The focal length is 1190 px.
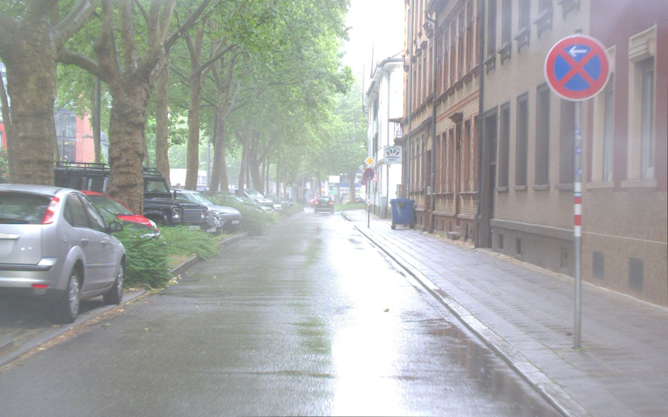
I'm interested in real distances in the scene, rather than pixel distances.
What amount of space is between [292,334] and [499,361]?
240 cm

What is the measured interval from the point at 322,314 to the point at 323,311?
28 centimetres

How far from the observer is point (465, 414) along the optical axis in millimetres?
8001

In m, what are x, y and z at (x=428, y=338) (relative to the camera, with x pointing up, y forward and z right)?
(-1.37, 12.24, 0.99)

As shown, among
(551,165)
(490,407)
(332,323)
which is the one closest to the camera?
(490,407)

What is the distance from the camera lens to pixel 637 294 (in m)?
15.8

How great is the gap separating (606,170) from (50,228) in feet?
30.5

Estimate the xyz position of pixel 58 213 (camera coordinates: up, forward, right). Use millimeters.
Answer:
(-97, 12698, -2914)

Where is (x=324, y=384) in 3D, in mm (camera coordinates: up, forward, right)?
(-1366, 9089, -57)

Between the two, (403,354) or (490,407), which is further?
(403,354)

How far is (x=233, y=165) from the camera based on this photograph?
6599cm

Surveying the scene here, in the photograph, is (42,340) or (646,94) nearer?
(42,340)

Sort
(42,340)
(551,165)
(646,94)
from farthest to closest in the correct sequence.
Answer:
1. (551,165)
2. (646,94)
3. (42,340)

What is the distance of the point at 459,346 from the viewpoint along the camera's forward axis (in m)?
11.2

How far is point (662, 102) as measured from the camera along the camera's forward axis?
15802 mm

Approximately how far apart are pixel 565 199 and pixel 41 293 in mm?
11171

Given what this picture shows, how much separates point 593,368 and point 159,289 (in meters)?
9.22

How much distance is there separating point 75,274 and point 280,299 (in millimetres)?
4161

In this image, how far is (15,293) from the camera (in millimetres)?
12777

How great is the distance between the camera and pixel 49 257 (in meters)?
12.4

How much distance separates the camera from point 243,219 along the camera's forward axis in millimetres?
41658

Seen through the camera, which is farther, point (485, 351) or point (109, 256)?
point (109, 256)

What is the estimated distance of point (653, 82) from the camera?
15972 mm
